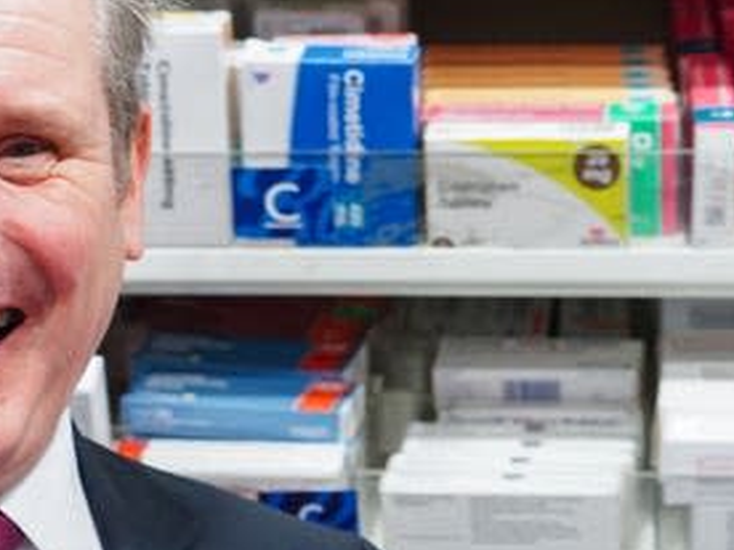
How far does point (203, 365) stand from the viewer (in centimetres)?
345

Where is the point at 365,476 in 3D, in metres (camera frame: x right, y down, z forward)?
(0.00, 0.21, 3.39)

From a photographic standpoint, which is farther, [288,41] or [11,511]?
[288,41]

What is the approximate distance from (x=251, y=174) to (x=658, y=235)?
417 millimetres

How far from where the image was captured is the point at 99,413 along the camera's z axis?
3.26 m

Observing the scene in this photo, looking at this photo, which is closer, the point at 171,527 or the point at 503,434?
the point at 171,527

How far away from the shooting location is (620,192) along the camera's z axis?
3241 millimetres

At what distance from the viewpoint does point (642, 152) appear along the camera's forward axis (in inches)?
127

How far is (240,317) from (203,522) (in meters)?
1.27

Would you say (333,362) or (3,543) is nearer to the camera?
(3,543)

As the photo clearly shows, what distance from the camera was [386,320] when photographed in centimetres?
360

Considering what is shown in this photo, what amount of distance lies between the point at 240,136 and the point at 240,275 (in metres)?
0.14

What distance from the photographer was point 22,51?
2005 millimetres

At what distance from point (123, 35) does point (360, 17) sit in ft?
4.17

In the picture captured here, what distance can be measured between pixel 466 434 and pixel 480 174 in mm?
329

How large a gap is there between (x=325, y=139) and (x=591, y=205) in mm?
276

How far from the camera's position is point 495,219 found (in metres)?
3.27

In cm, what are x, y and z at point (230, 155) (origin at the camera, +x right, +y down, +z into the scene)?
(-14, -12, 324)

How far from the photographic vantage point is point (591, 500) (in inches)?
130

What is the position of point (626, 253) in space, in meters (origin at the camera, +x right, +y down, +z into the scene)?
(0.26, -0.02, 3.26)

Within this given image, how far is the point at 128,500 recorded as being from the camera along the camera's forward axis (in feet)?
7.37
